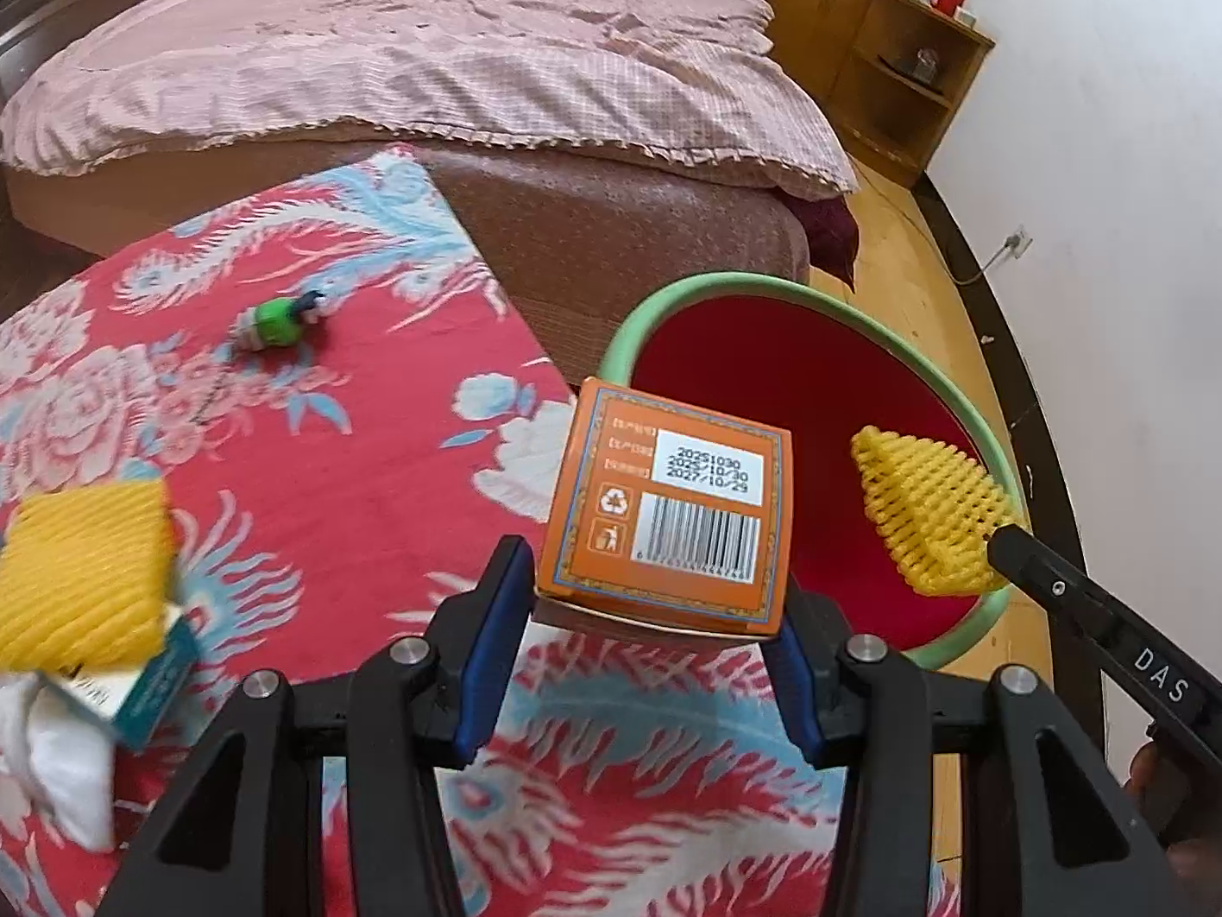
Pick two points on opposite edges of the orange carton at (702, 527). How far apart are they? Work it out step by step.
True size ≈ 4.3 cm
Edges: (554, 497), (789, 546)
Size in pixels = √((789 - 554)² + (546 - 497)²) = 240 px
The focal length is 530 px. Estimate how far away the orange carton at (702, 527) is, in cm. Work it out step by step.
Distance from the camera = focal length · true size / size in pixels = 530 · 4.3 / 240 = 9.5 cm
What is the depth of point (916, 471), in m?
0.193
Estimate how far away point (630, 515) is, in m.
0.090
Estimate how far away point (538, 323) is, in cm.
62.6
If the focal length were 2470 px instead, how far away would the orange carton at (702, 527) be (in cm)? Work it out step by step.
Distance from the camera = focal length · true size / size in pixels = 2470 · 4.3 / 240 = 44.3 cm
